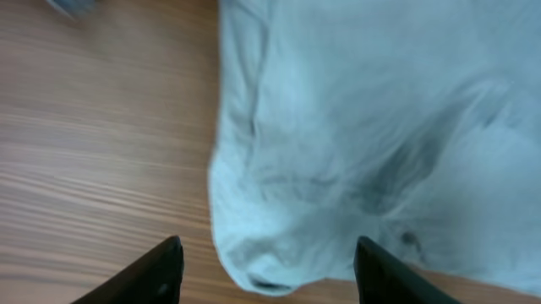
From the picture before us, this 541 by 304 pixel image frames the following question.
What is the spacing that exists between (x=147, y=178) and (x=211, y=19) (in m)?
0.124

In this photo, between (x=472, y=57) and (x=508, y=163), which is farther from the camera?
(x=508, y=163)

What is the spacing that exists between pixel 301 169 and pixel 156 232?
133mm

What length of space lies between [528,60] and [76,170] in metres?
0.345

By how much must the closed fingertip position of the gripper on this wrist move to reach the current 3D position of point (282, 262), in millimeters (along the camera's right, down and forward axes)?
(12, 70, 164)

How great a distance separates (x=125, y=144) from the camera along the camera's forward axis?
19.4 centimetres

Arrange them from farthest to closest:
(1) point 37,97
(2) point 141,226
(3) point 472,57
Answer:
(2) point 141,226
(3) point 472,57
(1) point 37,97

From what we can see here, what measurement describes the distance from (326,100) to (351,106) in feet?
0.066

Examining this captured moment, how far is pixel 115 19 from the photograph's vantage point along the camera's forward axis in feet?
0.528

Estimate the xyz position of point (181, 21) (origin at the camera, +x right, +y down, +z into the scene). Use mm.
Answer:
(-54, -80, 165)

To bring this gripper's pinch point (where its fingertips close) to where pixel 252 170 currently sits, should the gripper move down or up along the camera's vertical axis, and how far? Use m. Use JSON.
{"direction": "up", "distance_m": 0.020}

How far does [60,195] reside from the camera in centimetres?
20.5

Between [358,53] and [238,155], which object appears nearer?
[358,53]

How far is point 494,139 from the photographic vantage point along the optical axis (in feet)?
0.759

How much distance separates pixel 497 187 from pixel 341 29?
217mm

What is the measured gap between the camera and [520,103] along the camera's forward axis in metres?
0.219

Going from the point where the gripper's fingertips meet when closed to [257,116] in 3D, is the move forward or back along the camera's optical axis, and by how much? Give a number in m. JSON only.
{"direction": "forward", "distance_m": 0.102}

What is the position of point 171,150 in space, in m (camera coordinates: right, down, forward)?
(-0.073, -0.002, 0.201)

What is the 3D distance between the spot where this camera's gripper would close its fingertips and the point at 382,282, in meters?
0.038

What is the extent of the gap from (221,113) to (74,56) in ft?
0.312

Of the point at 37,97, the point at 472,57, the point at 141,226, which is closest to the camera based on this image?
the point at 37,97

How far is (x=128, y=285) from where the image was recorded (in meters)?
0.062

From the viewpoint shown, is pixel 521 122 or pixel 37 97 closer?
pixel 37 97

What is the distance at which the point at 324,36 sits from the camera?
0.588 feet

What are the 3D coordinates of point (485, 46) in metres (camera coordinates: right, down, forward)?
(0.155, -0.077, 0.195)

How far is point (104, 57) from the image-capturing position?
0.169 meters

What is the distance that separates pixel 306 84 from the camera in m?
0.191
